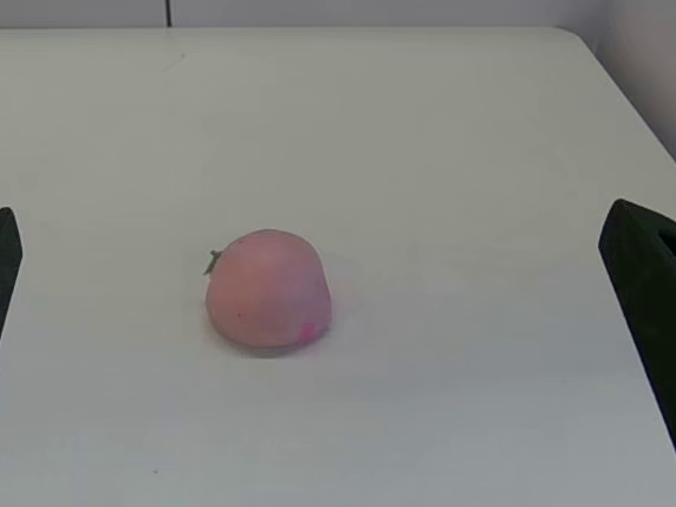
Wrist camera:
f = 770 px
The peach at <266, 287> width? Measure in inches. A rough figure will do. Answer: 2 inches
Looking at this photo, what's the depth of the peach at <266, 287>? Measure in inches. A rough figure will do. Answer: 14 inches
